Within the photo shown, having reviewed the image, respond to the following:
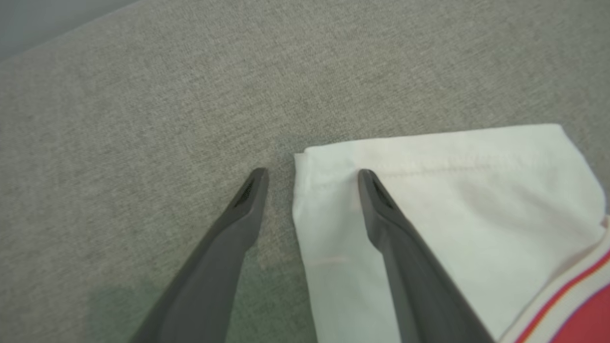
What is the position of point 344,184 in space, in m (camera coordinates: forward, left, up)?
(0.101, -0.017, -0.005)

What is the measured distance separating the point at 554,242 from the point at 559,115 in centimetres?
6.6

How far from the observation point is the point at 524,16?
0.127m

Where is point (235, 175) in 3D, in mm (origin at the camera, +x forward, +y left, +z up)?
(99, 29, -2)

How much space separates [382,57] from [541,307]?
13.1cm

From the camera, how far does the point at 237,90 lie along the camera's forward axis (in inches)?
4.19

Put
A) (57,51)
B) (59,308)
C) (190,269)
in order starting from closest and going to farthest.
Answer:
(190,269)
(59,308)
(57,51)

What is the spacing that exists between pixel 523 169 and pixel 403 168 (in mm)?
59

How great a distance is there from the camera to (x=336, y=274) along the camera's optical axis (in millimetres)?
97

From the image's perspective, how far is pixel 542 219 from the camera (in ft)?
0.346

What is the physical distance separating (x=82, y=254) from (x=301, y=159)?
0.306ft

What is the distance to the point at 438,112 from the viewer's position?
11.2cm

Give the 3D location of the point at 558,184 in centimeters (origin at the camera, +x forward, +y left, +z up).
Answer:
(10.9, -12.0, -0.6)

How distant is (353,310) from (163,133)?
106 mm

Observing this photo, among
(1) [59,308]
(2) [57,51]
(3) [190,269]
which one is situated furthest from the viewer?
(2) [57,51]

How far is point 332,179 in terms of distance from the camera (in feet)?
0.333

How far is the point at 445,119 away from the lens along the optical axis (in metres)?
0.111

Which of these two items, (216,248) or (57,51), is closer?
(216,248)

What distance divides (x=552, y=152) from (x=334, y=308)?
0.422 ft

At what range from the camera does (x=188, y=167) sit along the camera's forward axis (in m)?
0.099

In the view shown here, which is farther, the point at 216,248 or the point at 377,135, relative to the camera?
the point at 377,135

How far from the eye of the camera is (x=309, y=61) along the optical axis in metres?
0.112

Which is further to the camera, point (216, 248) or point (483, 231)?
point (483, 231)
